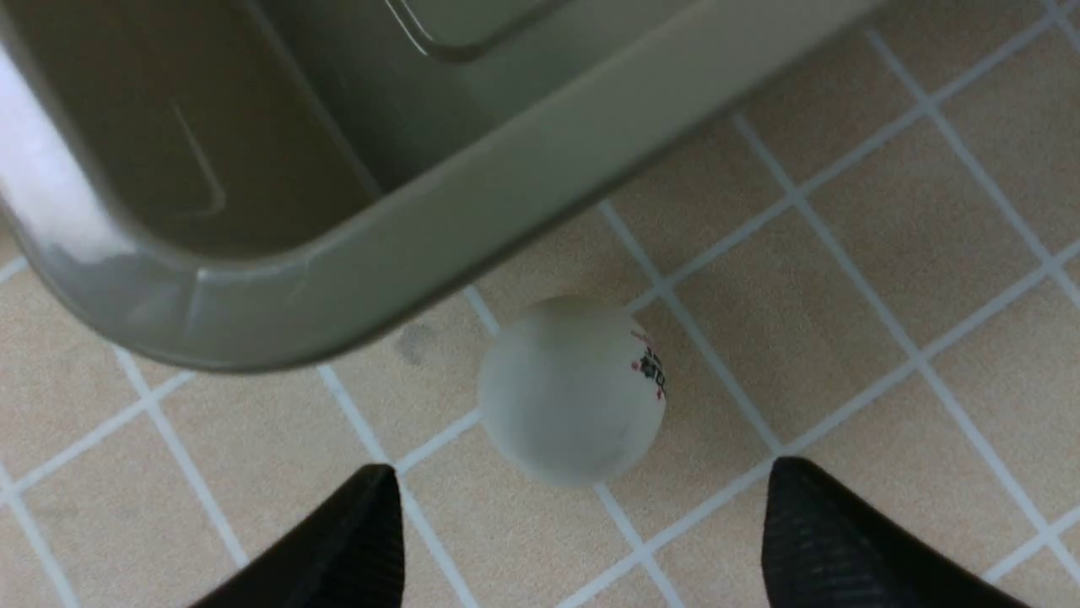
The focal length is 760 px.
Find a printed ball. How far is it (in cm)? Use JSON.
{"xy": [573, 391], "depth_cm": 14.6}
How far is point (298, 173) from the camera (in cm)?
16.3
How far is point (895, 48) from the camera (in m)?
0.189
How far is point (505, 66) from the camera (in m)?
0.189
